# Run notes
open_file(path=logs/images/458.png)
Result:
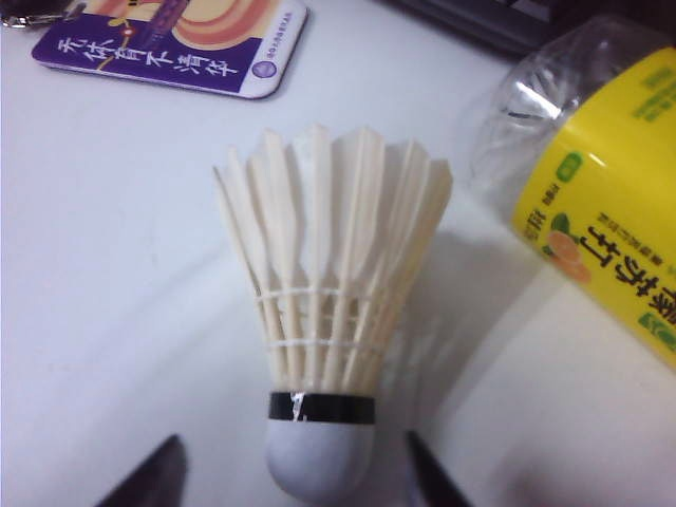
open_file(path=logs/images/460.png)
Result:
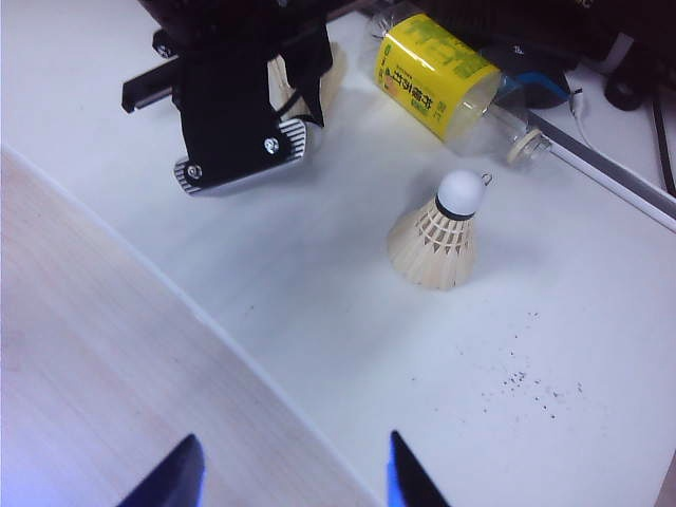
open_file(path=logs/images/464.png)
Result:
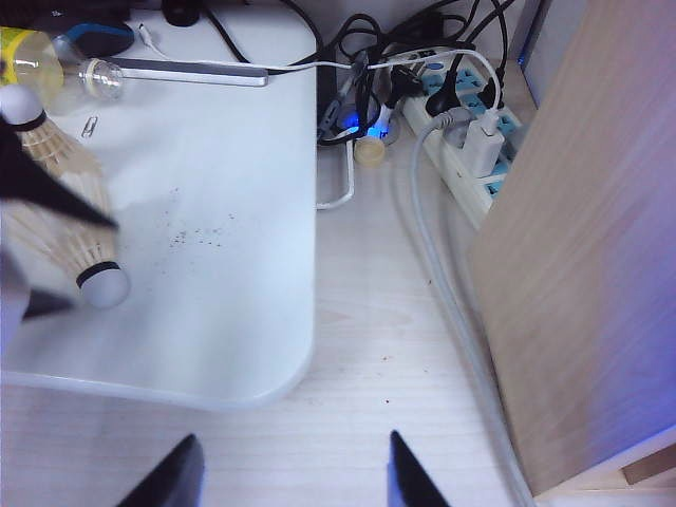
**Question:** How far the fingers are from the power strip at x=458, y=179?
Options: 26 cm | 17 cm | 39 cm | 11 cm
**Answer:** 39 cm

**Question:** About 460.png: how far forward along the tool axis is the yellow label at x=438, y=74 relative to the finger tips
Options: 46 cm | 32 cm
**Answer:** 32 cm

